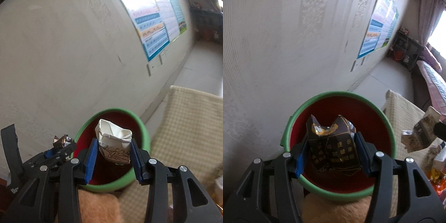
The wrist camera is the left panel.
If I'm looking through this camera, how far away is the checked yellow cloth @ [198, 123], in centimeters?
20.0 centimeters
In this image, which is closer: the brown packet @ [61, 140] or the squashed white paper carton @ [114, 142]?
the squashed white paper carton
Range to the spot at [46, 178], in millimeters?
50 millimeters
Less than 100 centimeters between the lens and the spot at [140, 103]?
yep
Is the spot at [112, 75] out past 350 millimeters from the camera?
yep
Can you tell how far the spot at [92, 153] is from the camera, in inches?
3.5 inches
